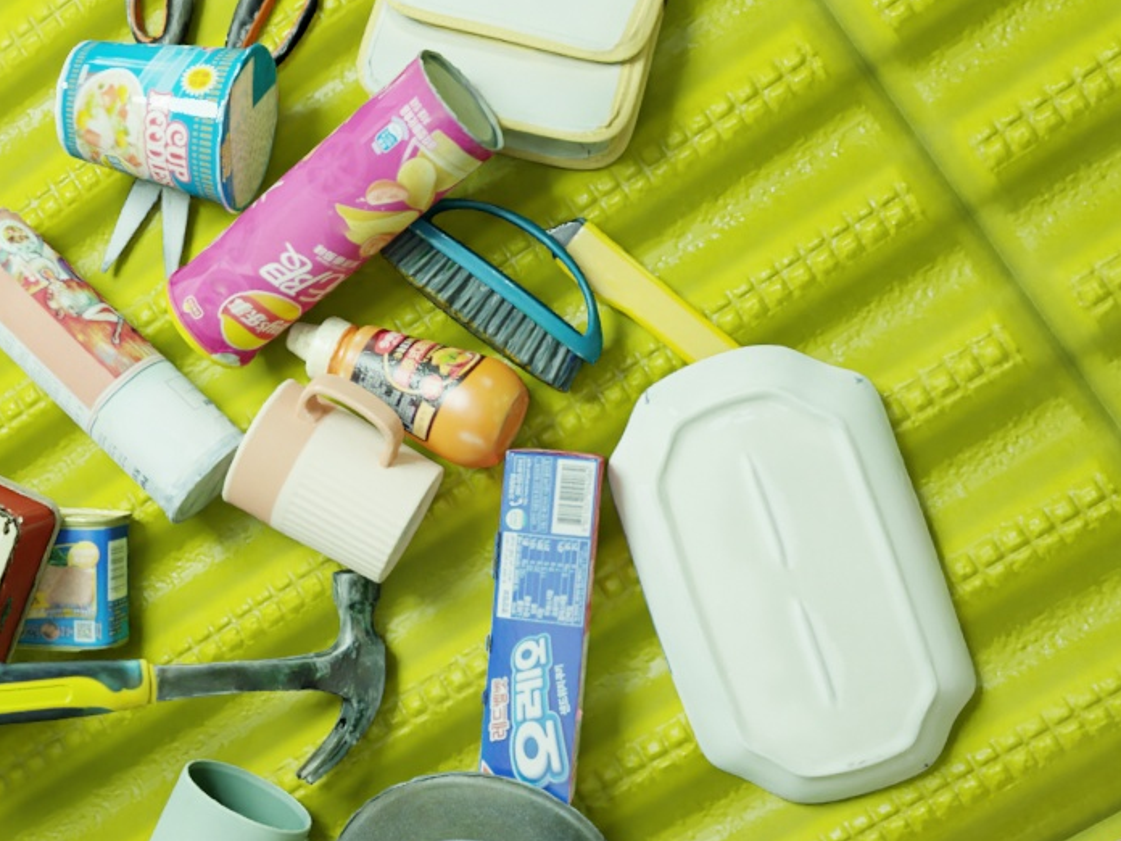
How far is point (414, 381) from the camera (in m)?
0.84
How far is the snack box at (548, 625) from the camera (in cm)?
85.7
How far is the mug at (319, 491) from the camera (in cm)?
85.9
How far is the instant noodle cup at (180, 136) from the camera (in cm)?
87.0
